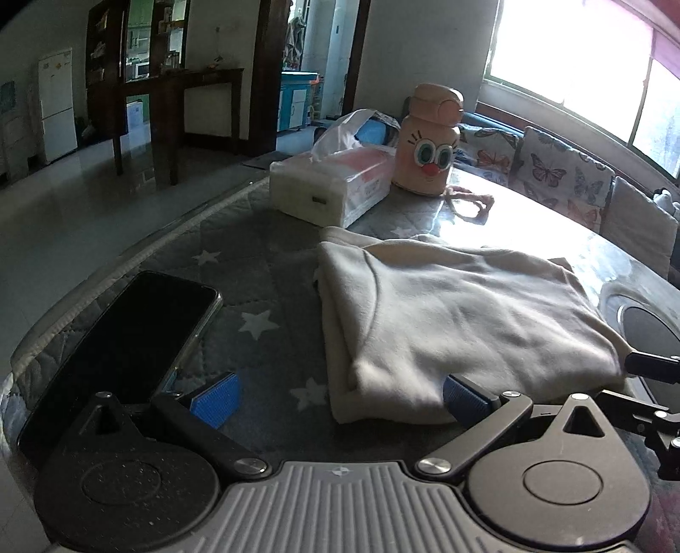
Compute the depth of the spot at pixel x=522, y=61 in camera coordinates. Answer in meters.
1.725 m from the camera.
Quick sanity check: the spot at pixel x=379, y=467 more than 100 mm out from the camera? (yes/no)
No.
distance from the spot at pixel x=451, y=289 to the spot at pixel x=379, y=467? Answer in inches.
~6.8 in
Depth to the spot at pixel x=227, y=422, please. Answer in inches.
5.7 in.
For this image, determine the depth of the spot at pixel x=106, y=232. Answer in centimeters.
Maybe 140.6 cm.
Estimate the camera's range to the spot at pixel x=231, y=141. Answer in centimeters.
It's 236.4 cm away.
